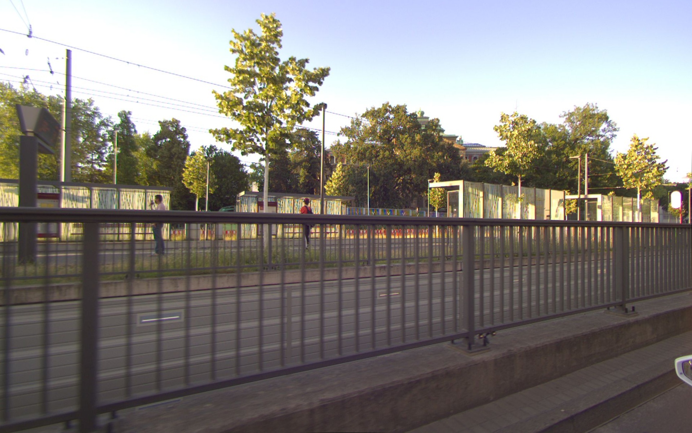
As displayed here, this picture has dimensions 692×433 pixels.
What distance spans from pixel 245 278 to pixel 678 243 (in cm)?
699

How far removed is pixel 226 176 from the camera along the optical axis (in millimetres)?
56443

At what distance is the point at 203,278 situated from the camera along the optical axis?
21.8 ft

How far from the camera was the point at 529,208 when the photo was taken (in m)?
16.8

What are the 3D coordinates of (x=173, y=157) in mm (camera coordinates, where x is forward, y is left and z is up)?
(56518, 27915, 9402)

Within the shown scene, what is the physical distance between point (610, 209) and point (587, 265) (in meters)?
21.0

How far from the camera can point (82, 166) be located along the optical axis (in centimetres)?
5600

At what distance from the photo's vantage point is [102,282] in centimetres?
586

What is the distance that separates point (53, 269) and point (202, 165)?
49.8 feet

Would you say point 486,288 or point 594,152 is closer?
point 486,288

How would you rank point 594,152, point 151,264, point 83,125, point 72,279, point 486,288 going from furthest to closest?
point 594,152, point 83,125, point 486,288, point 151,264, point 72,279

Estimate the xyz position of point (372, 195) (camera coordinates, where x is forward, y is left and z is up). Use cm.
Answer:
(6997, -462, 457)

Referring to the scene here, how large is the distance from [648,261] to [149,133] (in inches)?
3232

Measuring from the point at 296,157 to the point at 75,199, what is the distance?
6239cm

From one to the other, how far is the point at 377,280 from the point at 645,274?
201 inches

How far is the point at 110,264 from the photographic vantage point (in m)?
7.47

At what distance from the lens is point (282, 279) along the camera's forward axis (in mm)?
7406

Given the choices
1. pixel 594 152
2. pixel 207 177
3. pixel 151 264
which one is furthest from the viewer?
pixel 594 152

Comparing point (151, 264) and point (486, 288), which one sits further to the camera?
point (486, 288)

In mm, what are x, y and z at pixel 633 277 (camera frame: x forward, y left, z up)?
(4307, -3461, -680)

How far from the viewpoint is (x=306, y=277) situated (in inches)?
304

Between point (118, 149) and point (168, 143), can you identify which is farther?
point (168, 143)

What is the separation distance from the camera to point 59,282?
562 cm
